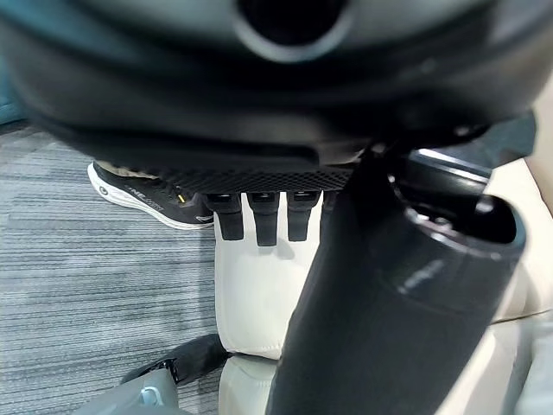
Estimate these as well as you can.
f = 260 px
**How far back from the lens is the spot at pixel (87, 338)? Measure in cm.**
51.1 cm

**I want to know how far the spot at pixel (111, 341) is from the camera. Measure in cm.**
52.4 cm

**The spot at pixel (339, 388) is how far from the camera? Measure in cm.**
7.2 cm

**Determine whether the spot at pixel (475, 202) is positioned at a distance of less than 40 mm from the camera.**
no

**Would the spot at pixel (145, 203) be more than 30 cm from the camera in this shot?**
yes

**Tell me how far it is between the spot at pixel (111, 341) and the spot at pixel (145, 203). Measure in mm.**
285 mm

